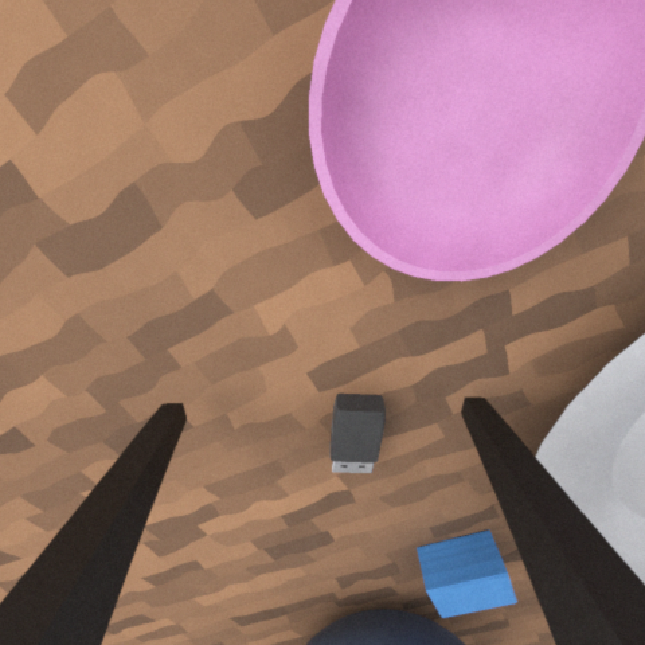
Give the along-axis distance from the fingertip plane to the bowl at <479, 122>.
About 1.2 centimeters
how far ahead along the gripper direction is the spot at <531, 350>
About 1.4 centimeters
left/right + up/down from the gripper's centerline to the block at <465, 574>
Right 7.5 centimeters and down 11.5 centimeters
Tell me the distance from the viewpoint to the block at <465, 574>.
About 18.8 centimeters
